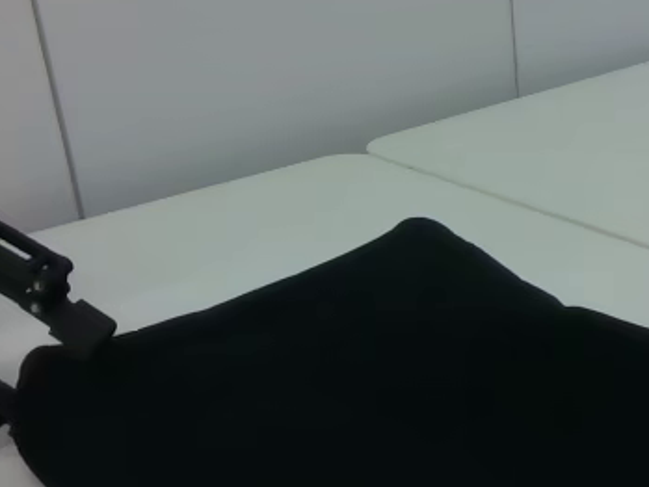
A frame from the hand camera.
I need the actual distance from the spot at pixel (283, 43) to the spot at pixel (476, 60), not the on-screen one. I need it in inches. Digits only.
7.2

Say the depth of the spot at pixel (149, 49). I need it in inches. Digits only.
31.9

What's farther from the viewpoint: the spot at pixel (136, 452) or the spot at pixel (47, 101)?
spot at pixel (47, 101)

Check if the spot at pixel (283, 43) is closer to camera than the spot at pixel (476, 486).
no

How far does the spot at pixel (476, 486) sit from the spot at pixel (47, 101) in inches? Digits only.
19.4

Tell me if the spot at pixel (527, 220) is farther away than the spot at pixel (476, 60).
no

